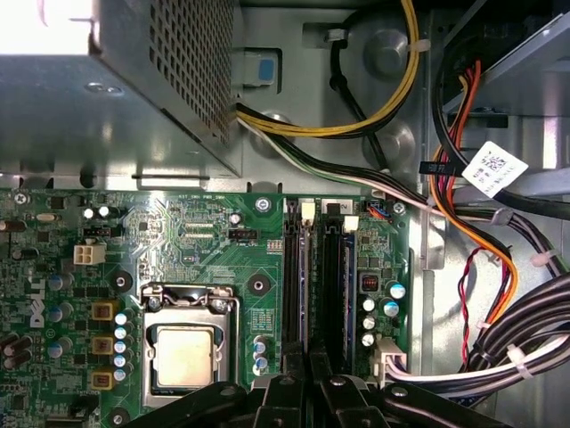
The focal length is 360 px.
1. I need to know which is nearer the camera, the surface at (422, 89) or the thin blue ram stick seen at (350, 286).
the thin blue ram stick seen at (350, 286)
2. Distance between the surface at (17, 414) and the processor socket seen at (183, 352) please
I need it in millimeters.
99 millimeters
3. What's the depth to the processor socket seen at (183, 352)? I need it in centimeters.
18.4 centimeters
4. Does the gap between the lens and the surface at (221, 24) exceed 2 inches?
yes
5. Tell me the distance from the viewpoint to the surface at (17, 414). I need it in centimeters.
19.0 centimeters
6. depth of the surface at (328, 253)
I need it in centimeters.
18.0 centimeters
